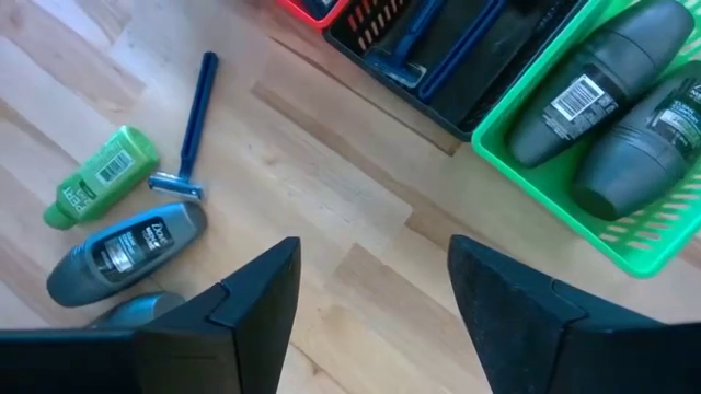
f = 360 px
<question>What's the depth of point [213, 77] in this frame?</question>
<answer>Relative to the camera, point [213, 77] sits at a depth of 282 mm.</answer>
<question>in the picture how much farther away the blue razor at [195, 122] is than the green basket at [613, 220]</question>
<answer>How much farther the blue razor at [195, 122] is than the green basket at [613, 220] from the camera: 78 mm.</answer>
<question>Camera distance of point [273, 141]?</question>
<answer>Point [273, 141] has a depth from the camera of 272 mm.</answer>
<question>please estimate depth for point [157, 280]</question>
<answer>The distance from the camera to point [157, 280] is 281 mm.</answer>
